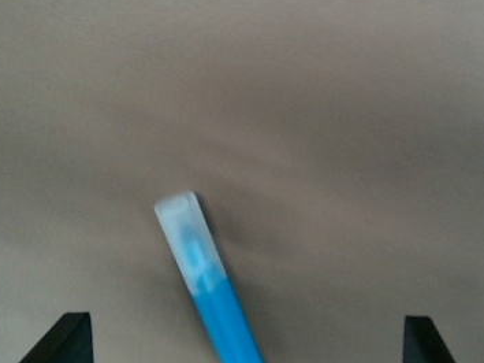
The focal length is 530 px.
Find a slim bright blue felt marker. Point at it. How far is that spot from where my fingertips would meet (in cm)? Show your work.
Where the fingertips would meet: at (254, 329), depth ≈ 16.4 cm
Slim bright blue felt marker: at (224, 326), depth ≈ 20.3 cm
Ahead = object depth − fingertip depth = 20.3 − 16.4 = 3.9 cm
Right of the fingertips ≈ -1.4 cm
Down from the fingertips ≈ 1.3 cm
Total distance = √(ahead² + right² + down²) = √(3.9² + (-1.4)² + 1.3²) = 4.3 cm
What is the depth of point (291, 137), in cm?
18.4
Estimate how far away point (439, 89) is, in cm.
17.8
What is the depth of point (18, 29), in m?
0.173
